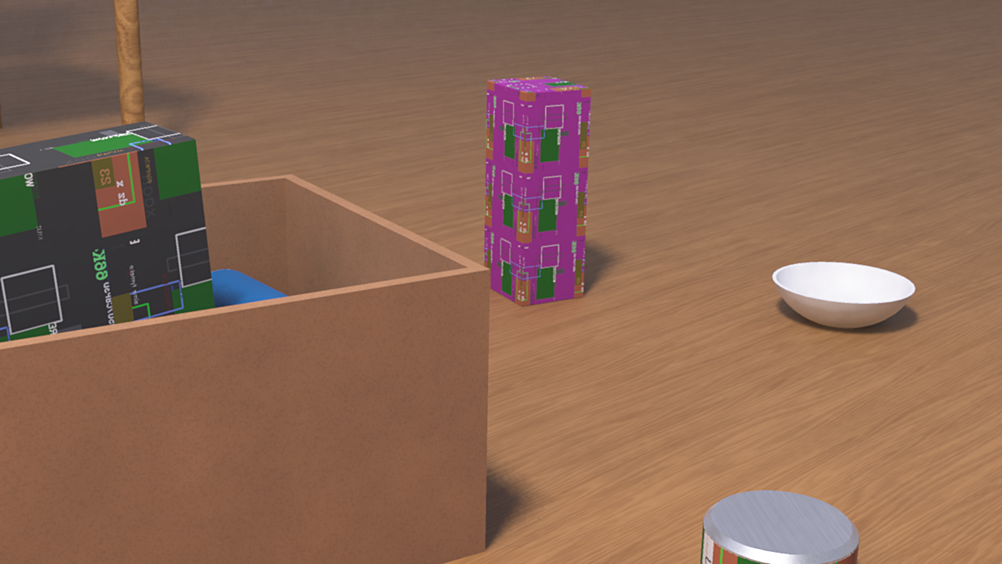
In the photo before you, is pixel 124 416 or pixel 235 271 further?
pixel 235 271

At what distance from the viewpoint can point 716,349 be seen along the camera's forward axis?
3.693 ft

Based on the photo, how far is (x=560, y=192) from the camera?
3.966 ft

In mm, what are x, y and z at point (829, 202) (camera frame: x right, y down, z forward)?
(389, -94, 1621)

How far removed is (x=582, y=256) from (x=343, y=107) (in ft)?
3.320

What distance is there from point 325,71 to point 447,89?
289 millimetres

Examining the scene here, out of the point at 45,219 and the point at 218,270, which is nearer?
the point at 45,219

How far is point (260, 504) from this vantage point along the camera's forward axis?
0.702 m

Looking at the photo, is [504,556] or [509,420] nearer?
[504,556]

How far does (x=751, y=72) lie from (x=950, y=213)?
3.508 feet

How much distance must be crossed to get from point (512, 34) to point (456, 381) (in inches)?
94.88

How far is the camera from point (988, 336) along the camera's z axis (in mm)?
1170

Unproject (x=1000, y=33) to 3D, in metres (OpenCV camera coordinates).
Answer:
(1.193, -0.592, 3.275)

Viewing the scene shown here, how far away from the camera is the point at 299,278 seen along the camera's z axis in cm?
94.2

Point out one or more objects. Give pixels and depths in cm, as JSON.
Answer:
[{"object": "bowl", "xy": [842, 289], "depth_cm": 124.7}]

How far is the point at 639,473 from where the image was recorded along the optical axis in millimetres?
896

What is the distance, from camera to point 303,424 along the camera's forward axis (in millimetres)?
703

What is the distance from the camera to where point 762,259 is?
138.3 centimetres
